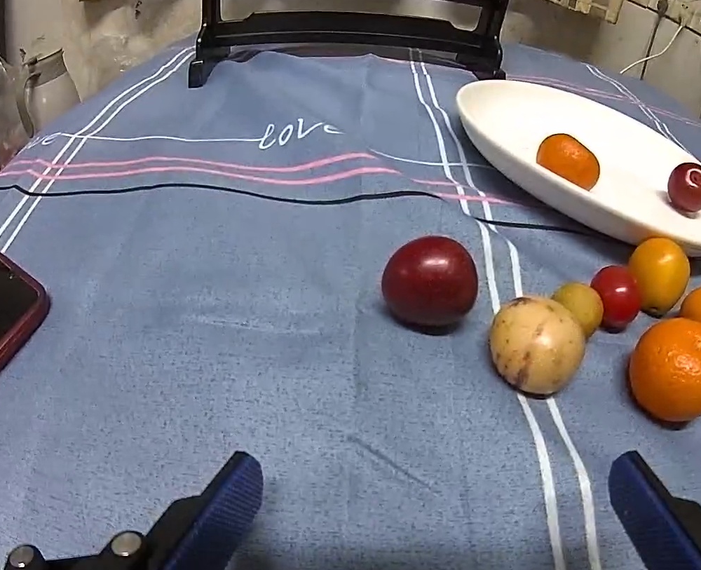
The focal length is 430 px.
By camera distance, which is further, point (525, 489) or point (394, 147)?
point (394, 147)

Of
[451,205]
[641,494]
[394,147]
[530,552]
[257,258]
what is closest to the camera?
[641,494]

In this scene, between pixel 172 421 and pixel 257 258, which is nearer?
pixel 172 421

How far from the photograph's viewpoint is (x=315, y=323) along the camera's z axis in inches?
6.97

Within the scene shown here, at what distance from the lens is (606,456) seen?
13.2 cm

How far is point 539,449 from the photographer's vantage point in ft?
0.44

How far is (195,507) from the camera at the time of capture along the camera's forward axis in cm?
8.3

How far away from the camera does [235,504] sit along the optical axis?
3.71 inches

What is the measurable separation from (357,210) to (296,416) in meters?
0.13

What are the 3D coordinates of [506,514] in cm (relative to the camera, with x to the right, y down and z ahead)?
(4.8, 7.4, 11.8)

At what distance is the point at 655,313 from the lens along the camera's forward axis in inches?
7.45

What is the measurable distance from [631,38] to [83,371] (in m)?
1.42

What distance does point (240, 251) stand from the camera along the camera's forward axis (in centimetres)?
20.9

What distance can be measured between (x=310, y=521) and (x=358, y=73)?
0.42 meters

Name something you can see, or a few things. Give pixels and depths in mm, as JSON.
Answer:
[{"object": "big orange", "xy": [678, 369], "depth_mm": 130}, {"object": "dark red round plum", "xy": [429, 281], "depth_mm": 162}, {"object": "tan round fruit", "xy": [538, 344], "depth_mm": 146}, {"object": "white oval plate", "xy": [505, 111], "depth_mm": 345}, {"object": "small orange mandarin", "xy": [568, 160], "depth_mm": 237}, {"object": "round table", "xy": [224, 343], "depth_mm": 168}]

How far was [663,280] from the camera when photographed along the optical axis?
0.590 ft

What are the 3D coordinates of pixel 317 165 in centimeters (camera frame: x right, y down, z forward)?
(-2.3, -7.5, 26.7)

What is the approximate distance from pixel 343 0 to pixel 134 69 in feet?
2.49
